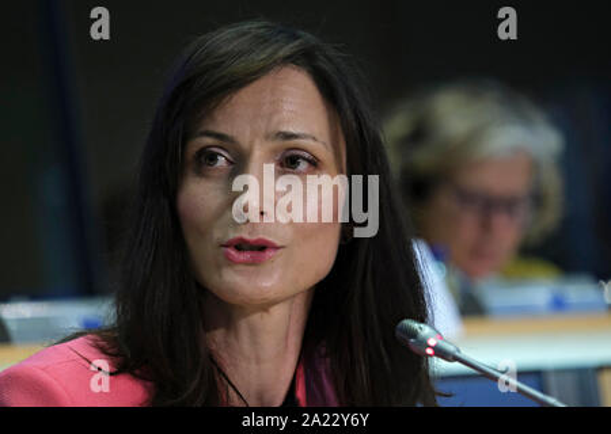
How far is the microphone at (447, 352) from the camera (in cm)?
256.0
